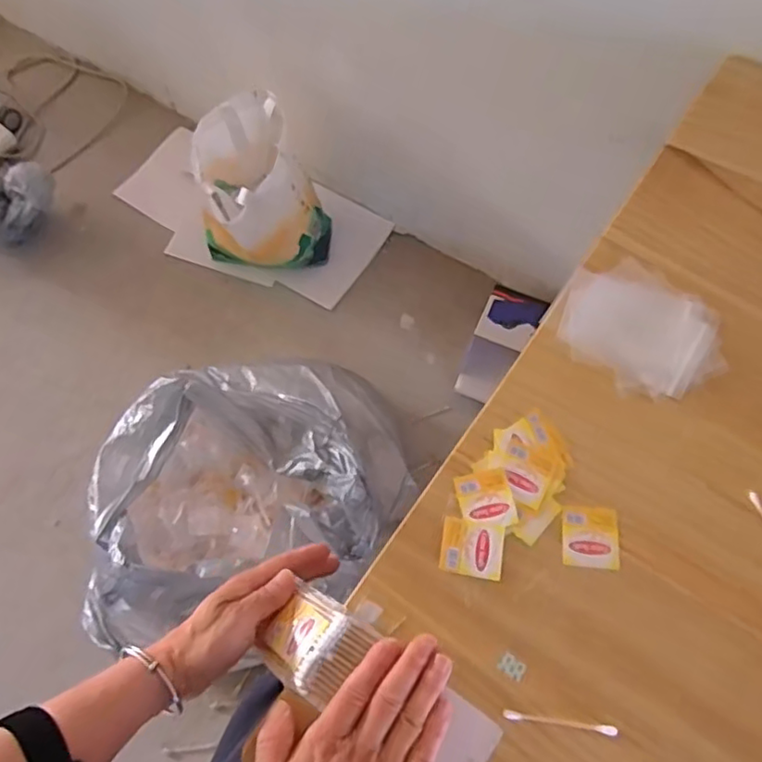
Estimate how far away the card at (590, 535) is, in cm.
46.3
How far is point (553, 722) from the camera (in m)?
0.41
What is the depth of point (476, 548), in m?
0.46
